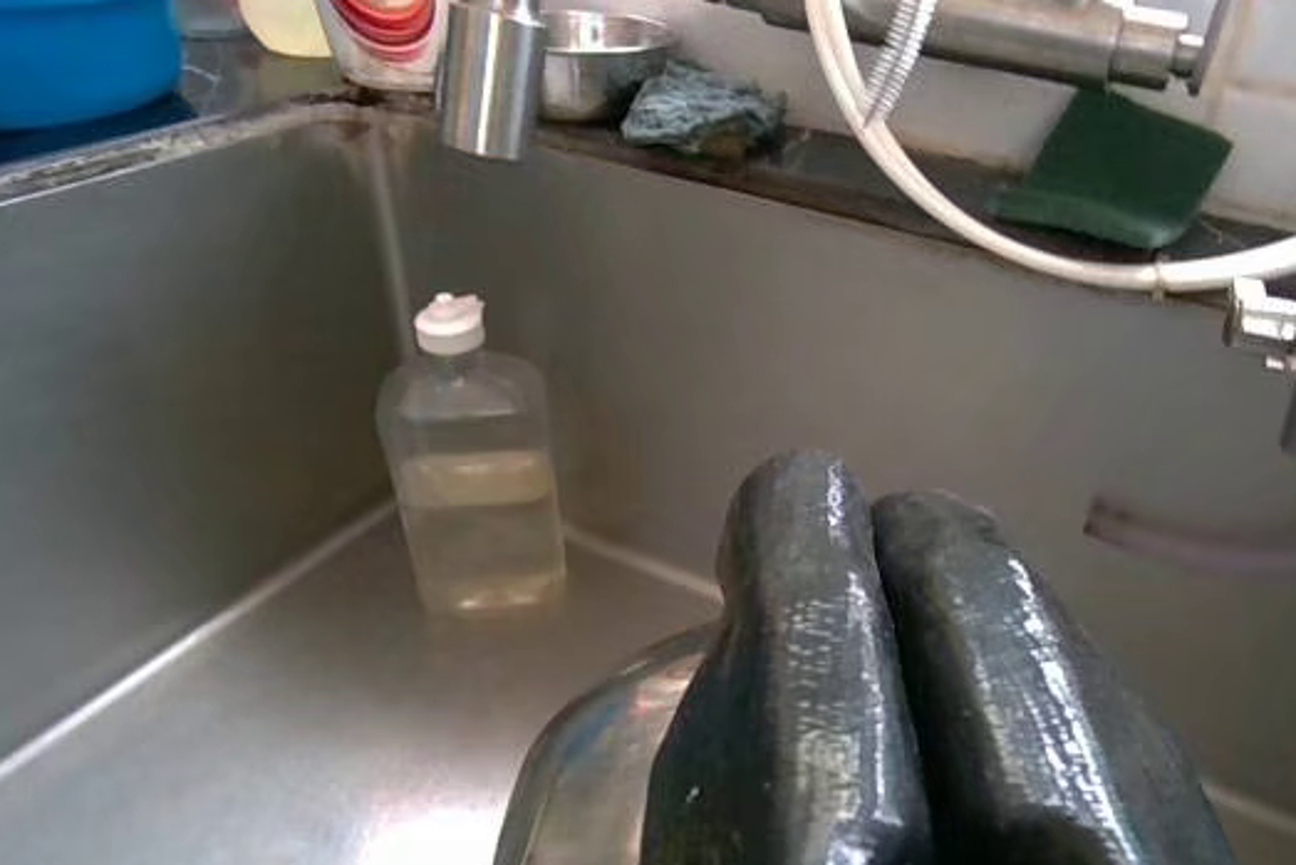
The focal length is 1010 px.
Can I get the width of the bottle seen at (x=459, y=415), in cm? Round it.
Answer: Close to 8 cm.
